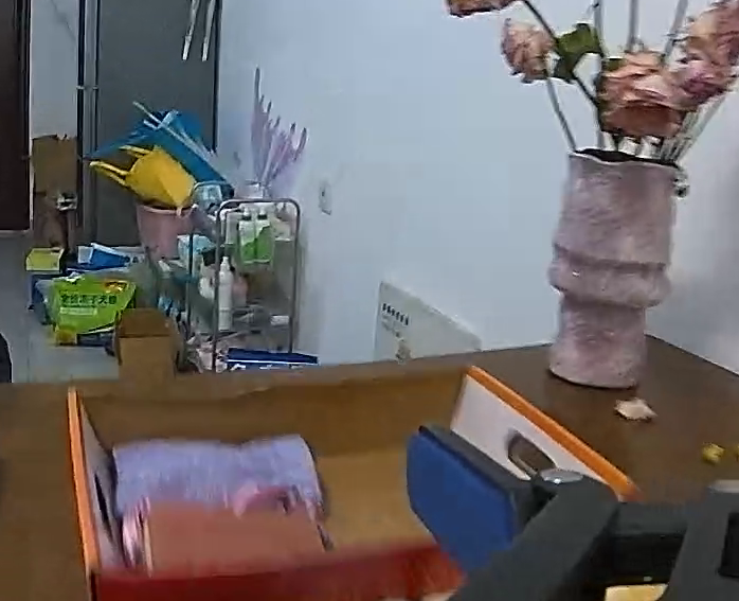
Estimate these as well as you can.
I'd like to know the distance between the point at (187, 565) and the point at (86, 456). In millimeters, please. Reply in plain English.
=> Around 113 millimetres, point to point.
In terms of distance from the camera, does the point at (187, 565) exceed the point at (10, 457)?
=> No.
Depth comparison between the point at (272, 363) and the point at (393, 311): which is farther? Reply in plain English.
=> The point at (272, 363) is further away.
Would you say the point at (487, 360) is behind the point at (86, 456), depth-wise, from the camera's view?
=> Yes.
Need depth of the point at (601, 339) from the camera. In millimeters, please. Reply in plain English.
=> Looks like 814 millimetres.
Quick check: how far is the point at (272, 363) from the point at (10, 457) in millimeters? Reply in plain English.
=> Roughly 1616 millimetres in a straight line.
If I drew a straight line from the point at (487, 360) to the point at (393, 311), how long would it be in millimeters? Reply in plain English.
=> The distance is about 873 millimetres.
